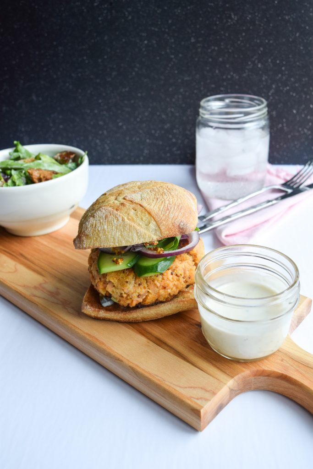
I need to know if the burger patty is closer than 40 cm to the camera. Yes or no? -> no
I need the actual distance from point 166,227 to the glass jar of white sauce located at 246,299, not the on-screen one. -> approximately 8.4 cm
is point 166,227 further away than 83 cm from cam
Yes or no? -> no
